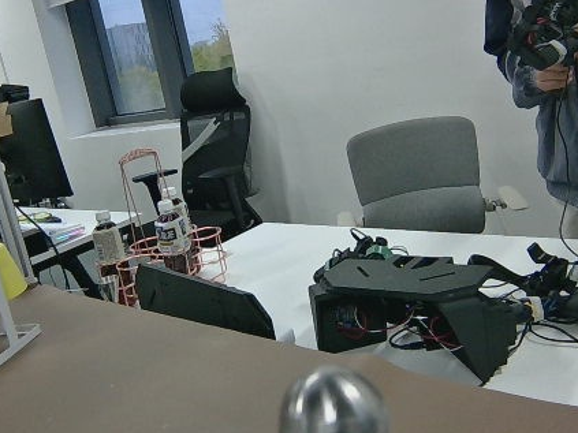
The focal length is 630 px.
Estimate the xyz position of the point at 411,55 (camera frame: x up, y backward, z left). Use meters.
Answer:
(0.670, -2.602, -0.510)

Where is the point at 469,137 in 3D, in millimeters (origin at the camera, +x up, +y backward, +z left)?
(272, -2165, -617)

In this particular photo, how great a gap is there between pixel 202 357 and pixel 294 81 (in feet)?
7.670

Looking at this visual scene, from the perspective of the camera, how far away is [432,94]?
2.609m

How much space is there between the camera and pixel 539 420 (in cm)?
60.5

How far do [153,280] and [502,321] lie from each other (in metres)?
0.590

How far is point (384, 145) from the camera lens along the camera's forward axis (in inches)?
86.65

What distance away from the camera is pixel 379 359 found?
2.485 feet

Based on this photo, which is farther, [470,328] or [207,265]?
[207,265]

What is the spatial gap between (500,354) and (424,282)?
5.43 inches

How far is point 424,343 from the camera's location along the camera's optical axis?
980 mm

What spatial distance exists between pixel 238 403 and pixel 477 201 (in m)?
1.608

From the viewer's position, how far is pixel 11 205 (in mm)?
1264

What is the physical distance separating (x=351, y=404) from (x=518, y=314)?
85.1cm

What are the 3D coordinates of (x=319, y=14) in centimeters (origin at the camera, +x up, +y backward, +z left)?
(91.2, -281.0, -13.6)

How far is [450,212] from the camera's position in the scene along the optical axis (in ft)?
7.078

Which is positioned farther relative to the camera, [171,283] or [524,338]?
[171,283]

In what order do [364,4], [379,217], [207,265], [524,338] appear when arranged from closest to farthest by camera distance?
[524,338]
[207,265]
[379,217]
[364,4]

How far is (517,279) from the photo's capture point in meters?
1.059

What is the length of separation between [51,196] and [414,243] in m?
1.237

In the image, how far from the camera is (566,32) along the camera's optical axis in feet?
3.812

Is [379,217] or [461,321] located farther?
[379,217]

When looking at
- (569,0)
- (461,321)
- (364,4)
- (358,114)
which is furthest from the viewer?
(358,114)
